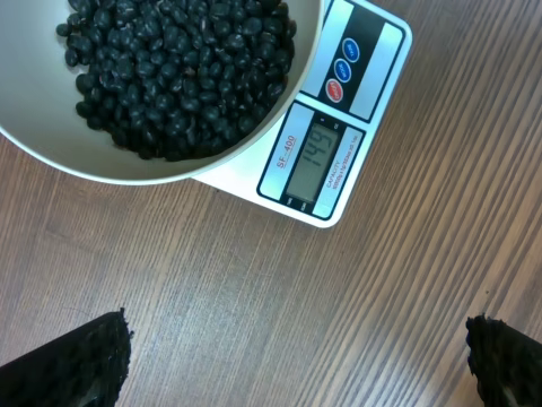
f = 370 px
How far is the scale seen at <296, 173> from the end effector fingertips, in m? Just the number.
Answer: 0.166
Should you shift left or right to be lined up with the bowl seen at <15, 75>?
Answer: left
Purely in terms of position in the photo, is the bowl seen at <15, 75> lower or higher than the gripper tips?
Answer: higher
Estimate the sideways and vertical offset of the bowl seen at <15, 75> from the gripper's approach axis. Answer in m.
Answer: left: 0.146, up: 0.051
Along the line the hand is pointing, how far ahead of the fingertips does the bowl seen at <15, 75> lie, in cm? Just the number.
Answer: 12.1
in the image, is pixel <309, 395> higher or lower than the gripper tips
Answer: lower
